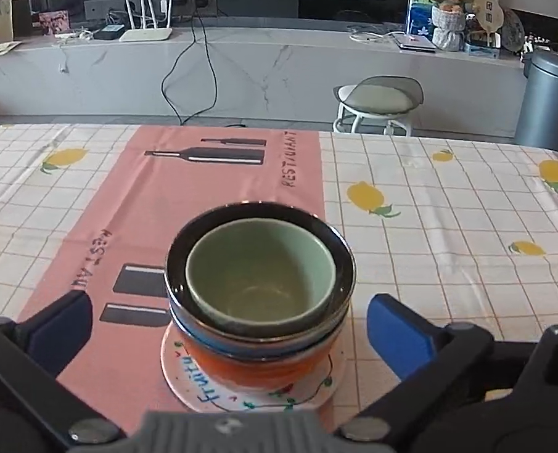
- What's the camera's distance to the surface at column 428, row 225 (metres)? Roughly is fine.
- 0.54 m.
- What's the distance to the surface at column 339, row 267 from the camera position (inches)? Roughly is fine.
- 12 in.
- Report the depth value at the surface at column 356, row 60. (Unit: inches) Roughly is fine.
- 62 in.
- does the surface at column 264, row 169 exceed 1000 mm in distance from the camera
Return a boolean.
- False
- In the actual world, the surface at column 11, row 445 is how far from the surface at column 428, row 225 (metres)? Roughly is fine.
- 0.54 m.
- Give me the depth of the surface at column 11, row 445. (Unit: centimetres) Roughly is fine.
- 5 cm.
